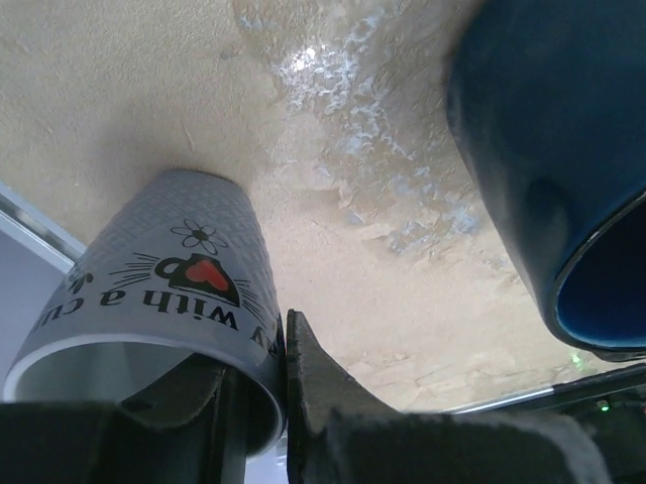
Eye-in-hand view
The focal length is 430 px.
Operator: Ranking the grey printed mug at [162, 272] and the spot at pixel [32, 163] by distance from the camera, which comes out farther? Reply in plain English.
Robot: Given the grey printed mug at [162, 272] and the spot at pixel [32, 163], the farther one from the lens is the spot at pixel [32, 163].
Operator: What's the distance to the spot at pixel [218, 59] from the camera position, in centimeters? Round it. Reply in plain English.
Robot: From the lens, the spot at pixel [218, 59] is about 13cm away.
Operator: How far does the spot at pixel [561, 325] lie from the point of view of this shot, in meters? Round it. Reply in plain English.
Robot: The spot at pixel [561, 325] has a depth from the camera of 0.11m.
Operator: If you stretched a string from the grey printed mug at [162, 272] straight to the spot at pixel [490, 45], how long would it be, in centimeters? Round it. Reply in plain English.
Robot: The distance from the grey printed mug at [162, 272] to the spot at pixel [490, 45] is 11cm.
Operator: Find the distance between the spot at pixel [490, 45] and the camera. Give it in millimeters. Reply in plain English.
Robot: The spot at pixel [490, 45] has a depth from the camera of 123mm.
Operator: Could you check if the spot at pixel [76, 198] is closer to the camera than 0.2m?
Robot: yep
